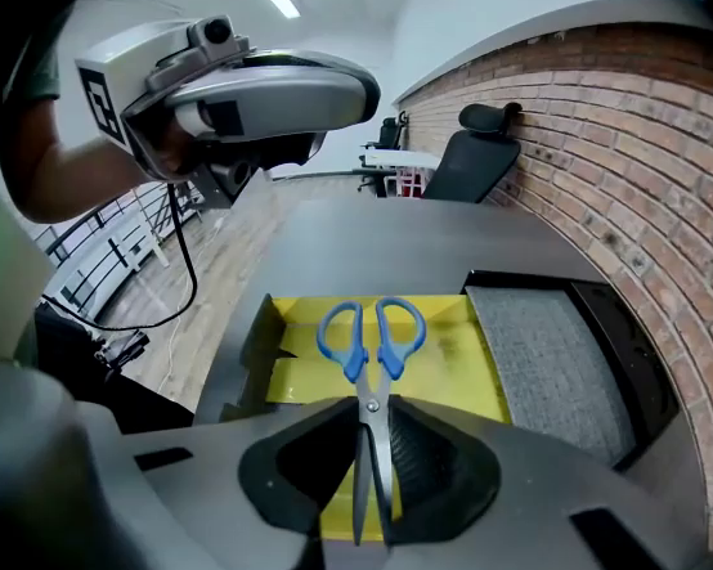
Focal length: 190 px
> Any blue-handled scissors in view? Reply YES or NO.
YES
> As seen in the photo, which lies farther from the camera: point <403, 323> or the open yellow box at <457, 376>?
point <403, 323>
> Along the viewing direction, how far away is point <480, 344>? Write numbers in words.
eighteen centimetres
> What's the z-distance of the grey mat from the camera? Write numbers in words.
eleven centimetres
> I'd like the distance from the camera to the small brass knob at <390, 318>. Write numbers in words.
small brass knob not visible
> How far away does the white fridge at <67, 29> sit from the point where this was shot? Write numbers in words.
not in this picture
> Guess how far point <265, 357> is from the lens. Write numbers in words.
seventeen centimetres
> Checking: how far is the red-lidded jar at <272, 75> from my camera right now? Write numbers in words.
not in this picture
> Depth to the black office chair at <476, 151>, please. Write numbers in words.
sixty-four centimetres
